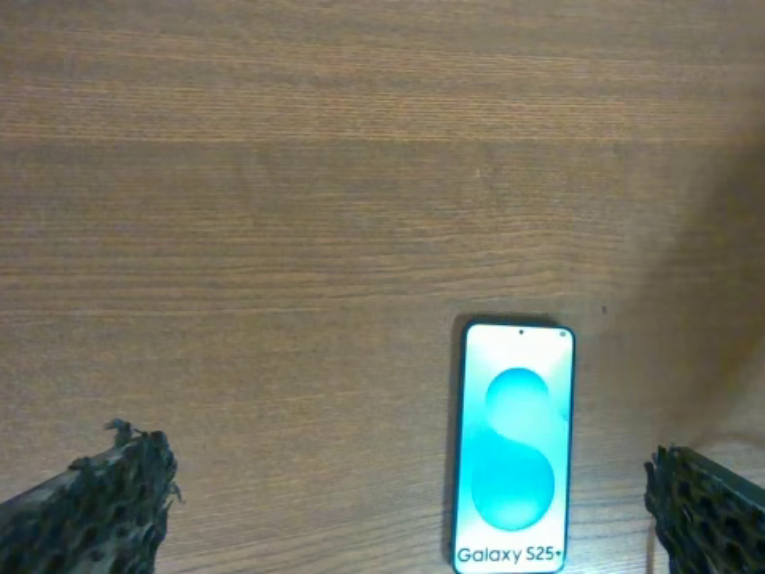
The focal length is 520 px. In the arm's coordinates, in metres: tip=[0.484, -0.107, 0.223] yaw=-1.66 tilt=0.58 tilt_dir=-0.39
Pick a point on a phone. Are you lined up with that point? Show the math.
Phone: at (510, 523)
Going straight down, the gripper lands at: (349, 377)
Gap right in the image ≈ 0.103 m
Gap up in the image ≈ -0.092 m
Image right, in the arm's axes = (cos(yaw), sin(yaw)) = (cos(-1.66), sin(-1.66)) = (-0.089, -0.996)
Image up, in the arm's axes = (-sin(yaw), cos(yaw)) = (0.996, -0.089)
Move = gap right * image right + gap up * image up = 0.103 * (-0.089, -0.996) + (-0.092) * (0.996, -0.089) = (-0.101, -0.094) m
Target = tip + move = (0.484, -0.107) + (-0.101, -0.094) = (0.383, -0.201) m
Distance to move = sqrt((-0.101)^2 + (-0.094)^2) = 0.138 m
Lined up (within 0.02 m)? 0.138 >= 0.02, so no
